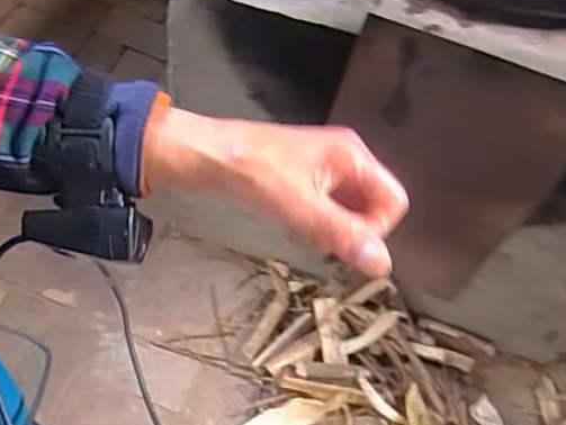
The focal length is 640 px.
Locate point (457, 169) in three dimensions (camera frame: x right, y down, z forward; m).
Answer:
(0.268, -0.069, 0.999)

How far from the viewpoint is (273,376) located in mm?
1289

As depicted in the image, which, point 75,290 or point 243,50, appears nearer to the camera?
point 243,50

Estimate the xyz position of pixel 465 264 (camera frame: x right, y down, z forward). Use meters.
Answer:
(0.330, 0.091, 1.199)

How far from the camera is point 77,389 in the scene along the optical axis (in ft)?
4.297

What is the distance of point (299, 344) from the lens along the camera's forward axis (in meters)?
1.341

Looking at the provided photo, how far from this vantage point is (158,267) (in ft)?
4.729

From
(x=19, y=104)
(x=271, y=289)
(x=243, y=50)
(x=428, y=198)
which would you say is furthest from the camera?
(x=271, y=289)

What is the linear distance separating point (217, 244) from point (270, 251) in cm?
13.2

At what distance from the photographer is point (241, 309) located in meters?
1.417

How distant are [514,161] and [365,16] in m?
0.312

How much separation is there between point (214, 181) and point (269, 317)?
1070mm

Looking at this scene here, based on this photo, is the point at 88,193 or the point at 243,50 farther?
the point at 243,50

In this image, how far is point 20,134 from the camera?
34.1 cm

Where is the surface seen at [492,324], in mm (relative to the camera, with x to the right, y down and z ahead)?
(415, 217, 1331)

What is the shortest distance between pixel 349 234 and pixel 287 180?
0.043m

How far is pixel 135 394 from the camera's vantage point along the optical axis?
1.316m

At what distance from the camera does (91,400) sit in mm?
1304

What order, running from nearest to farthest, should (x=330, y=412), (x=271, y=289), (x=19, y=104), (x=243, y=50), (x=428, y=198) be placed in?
(x=19, y=104) → (x=243, y=50) → (x=428, y=198) → (x=330, y=412) → (x=271, y=289)

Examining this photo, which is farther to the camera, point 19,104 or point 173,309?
point 173,309

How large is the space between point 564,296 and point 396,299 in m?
0.316

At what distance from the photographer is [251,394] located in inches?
52.04

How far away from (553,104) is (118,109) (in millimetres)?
699
